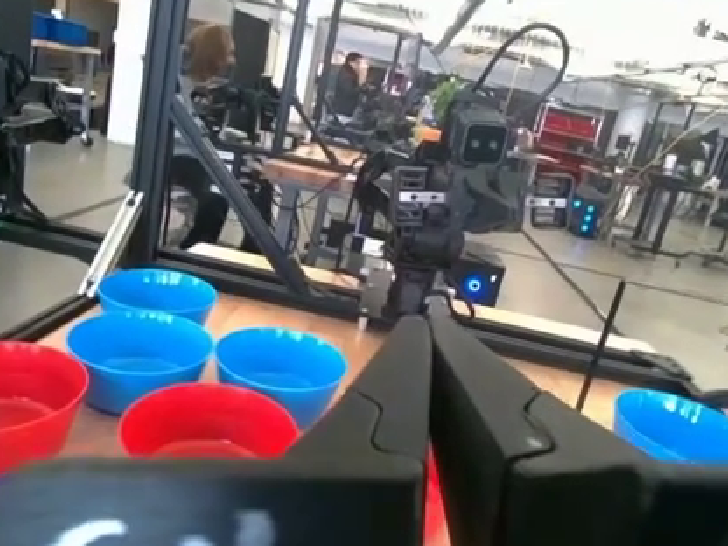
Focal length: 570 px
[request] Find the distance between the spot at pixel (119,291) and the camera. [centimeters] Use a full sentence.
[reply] The distance from the camera to the spot at pixel (119,291) is 63.2 cm.
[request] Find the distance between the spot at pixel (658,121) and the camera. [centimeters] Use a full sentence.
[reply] The distance from the camera to the spot at pixel (658,121) is 376.6 cm.
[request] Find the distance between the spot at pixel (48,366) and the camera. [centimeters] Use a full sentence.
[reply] The distance from the camera to the spot at pixel (48,366) is 46.6 cm.
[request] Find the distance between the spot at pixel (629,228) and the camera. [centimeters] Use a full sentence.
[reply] The distance from the camera to the spot at pixel (629,228) is 385.2 cm.
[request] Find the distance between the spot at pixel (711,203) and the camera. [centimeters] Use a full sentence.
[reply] The distance from the camera to the spot at pixel (711,203) is 382.9 cm.
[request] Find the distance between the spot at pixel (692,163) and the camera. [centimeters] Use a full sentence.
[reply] The distance from the camera to the spot at pixel (692,163) is 380.4 cm.
